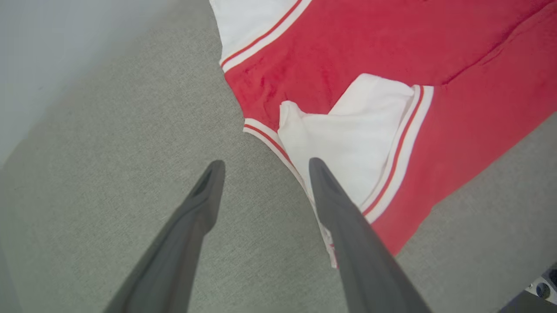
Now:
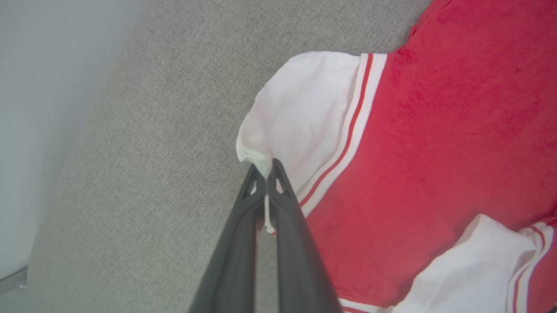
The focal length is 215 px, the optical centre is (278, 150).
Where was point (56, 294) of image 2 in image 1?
[52, 184]
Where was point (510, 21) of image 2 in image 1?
[469, 19]
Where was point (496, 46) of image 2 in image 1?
[457, 33]
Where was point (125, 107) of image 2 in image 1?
[173, 39]
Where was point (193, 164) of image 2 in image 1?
[215, 83]
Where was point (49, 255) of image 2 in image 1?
[61, 148]
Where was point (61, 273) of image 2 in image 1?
[65, 164]
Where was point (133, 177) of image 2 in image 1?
[163, 88]
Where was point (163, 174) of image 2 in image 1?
[189, 88]
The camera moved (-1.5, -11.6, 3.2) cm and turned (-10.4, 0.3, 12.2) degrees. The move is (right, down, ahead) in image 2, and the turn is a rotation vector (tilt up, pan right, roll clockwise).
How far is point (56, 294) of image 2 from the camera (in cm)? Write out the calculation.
Same point in image 1: (52, 184)
Lens distortion: too large to triangulate
Depth by eye ≈ 23.7 cm
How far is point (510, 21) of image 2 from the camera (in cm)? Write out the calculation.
Same point in image 1: (469, 19)
Lens distortion: too large to triangulate
Depth by eye ≈ 15.2 cm
